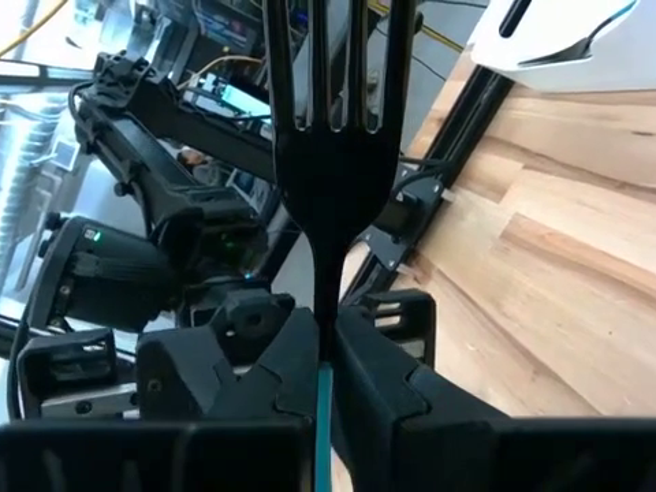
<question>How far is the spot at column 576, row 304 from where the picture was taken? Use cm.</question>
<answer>34.8</answer>
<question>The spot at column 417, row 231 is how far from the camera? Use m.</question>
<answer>0.565</answer>
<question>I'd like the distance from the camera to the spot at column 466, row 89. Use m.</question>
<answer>0.595</answer>
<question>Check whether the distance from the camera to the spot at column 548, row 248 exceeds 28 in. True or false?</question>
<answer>false</answer>
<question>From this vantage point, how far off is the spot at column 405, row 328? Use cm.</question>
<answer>21.5</answer>
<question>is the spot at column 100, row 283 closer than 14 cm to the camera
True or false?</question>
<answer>false</answer>
